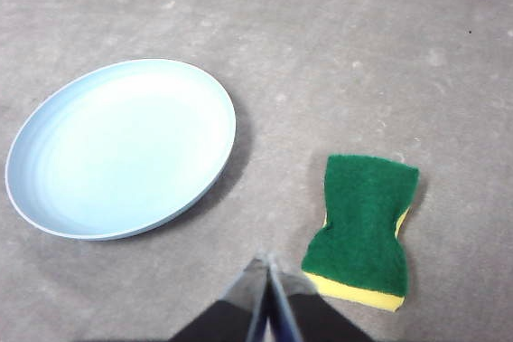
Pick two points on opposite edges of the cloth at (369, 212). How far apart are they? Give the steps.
Real span ~ 10.3 cm
Opposite edges: (348, 300), (383, 159)
Apparent span = sqrt((383 - 348)**2 + (300 - 159)**2) = 145 px
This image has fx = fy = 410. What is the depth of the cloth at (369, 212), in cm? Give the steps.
Depth = focal length * real span / apparent span = 410 * 10.3 / 145 = 29.1 cm
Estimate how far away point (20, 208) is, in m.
0.321
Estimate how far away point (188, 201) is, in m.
0.310
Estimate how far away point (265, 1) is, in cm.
48.7
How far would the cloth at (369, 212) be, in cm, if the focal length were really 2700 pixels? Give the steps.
Depth = focal length * real span / apparent span = 2700 * 10.3 / 145 = 191.8 cm
